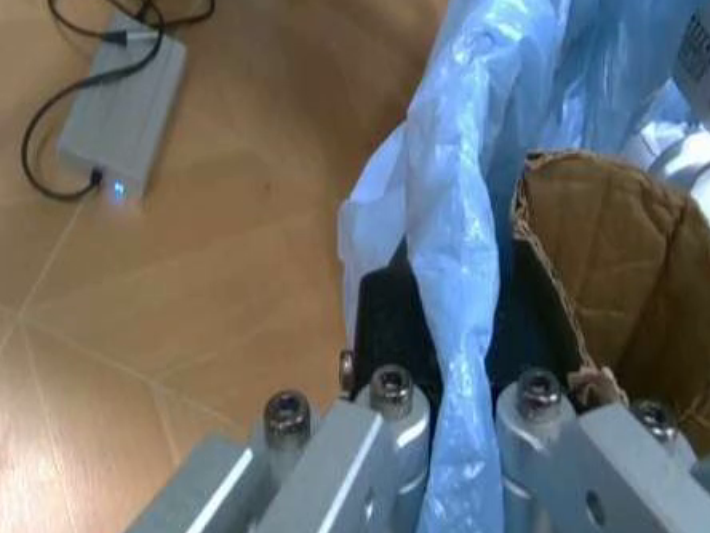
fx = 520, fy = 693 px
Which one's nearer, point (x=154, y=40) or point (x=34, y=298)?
Point (x=34, y=298).

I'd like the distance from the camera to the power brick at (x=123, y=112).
~934 mm.

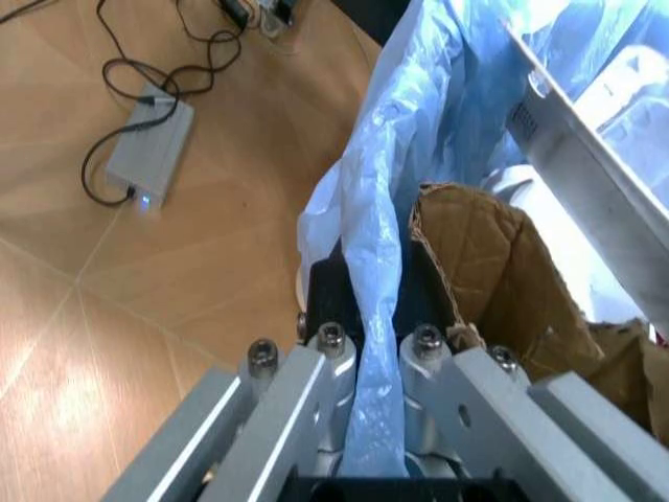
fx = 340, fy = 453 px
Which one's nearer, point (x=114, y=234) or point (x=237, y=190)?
Point (x=114, y=234).

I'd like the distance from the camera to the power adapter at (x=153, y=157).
~887 mm.

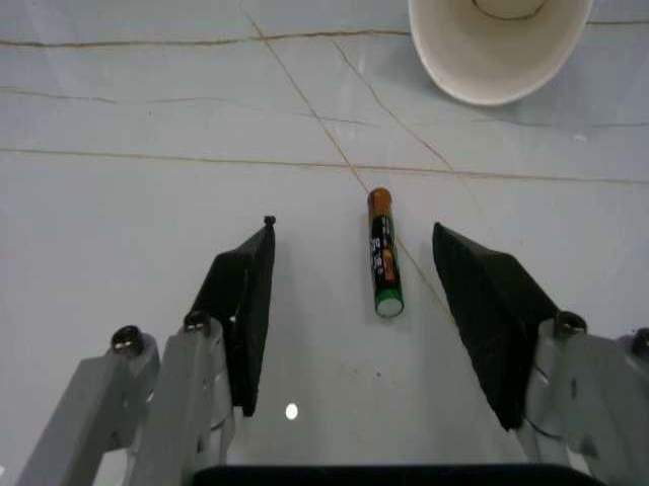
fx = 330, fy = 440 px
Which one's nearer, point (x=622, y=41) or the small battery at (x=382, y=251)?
The small battery at (x=382, y=251).

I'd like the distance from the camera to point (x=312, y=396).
~105 mm.

